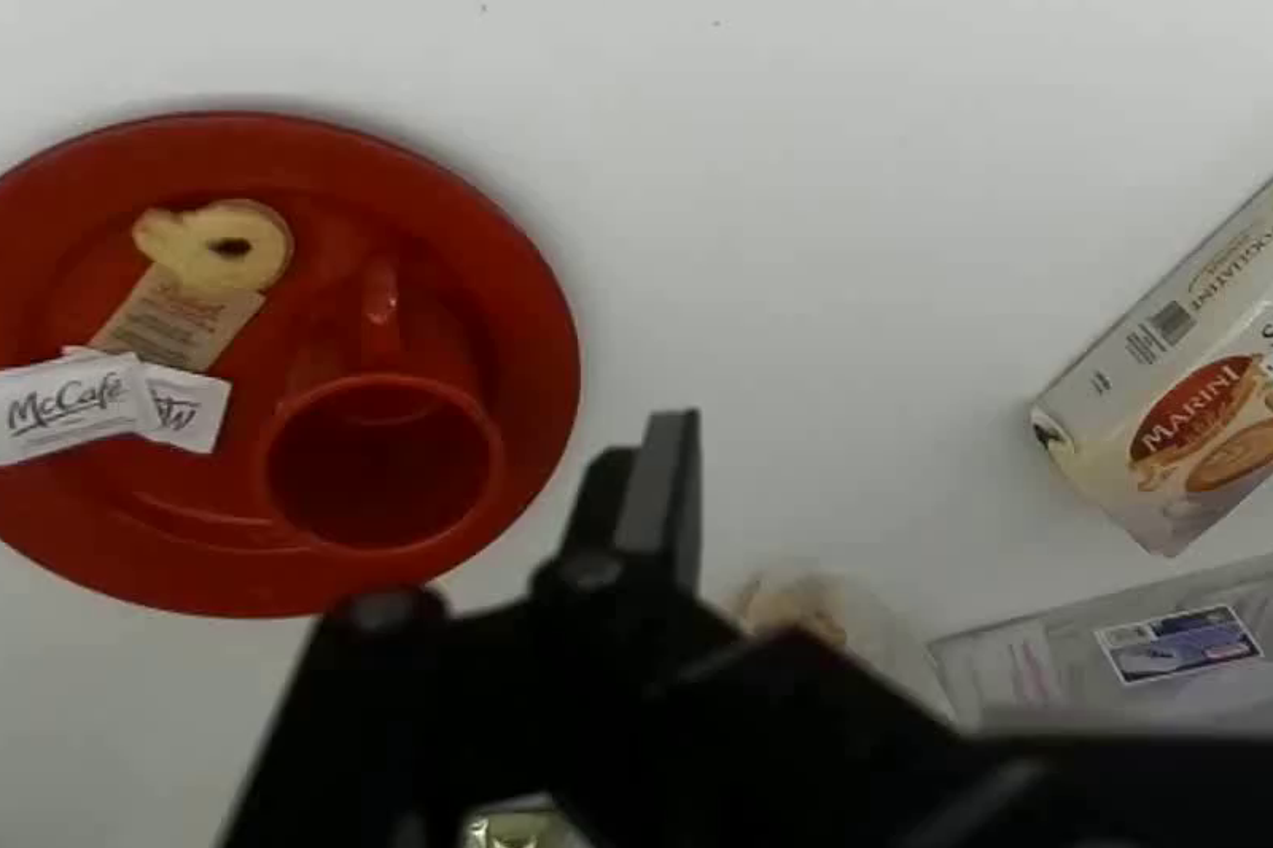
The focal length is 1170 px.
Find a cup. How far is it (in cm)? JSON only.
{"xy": [376, 470], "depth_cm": 50.7}
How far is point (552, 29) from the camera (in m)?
0.449
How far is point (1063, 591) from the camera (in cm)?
71.8
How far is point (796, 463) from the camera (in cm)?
60.7
